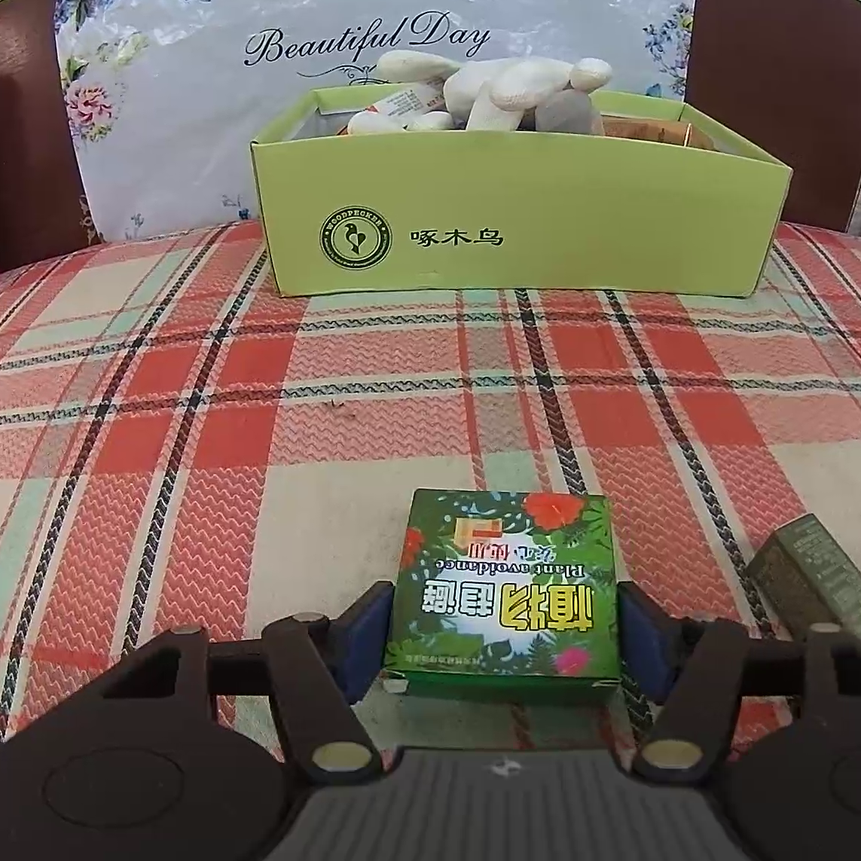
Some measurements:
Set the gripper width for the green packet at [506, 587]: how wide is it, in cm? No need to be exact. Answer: About 6 centimetres.
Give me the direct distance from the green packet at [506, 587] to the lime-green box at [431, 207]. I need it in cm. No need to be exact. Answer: About 19 centimetres.
